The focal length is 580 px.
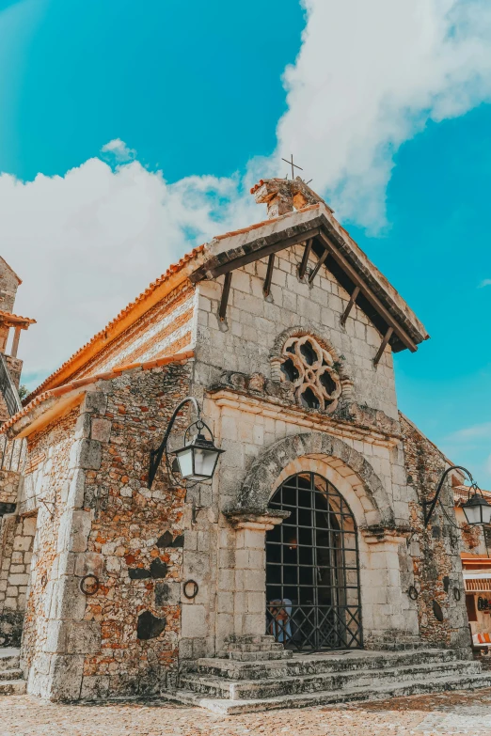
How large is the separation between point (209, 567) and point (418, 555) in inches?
168

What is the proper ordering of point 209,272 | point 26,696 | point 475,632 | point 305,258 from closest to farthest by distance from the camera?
1. point 26,696
2. point 209,272
3. point 305,258
4. point 475,632

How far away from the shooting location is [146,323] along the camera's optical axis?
9633 mm

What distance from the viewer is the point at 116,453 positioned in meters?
6.74

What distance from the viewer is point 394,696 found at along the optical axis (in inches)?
257

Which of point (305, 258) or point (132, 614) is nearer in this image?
point (132, 614)

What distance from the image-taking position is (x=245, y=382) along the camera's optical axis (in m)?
7.98

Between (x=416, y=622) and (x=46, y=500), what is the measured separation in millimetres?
5922

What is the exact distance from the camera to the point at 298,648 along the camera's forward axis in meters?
8.00

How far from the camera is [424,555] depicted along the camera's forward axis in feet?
32.0

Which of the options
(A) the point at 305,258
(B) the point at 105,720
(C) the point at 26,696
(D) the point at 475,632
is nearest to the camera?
(B) the point at 105,720

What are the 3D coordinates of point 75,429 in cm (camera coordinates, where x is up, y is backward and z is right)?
(-72, -686, -200)

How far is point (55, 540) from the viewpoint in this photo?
6.57 meters

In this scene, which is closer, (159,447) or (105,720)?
(105,720)

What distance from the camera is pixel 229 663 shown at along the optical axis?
625cm

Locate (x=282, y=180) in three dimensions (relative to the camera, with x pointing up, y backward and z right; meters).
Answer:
(3.55, -11.05, 0.71)

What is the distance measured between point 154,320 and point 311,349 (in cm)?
264

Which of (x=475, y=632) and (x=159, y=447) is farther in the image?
(x=475, y=632)

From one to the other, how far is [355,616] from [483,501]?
256cm

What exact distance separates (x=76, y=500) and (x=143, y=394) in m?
1.54

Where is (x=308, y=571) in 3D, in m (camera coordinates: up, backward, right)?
(-3.73, -10.68, 1.17)

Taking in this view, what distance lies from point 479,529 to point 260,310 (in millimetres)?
14619

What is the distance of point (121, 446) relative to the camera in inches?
268
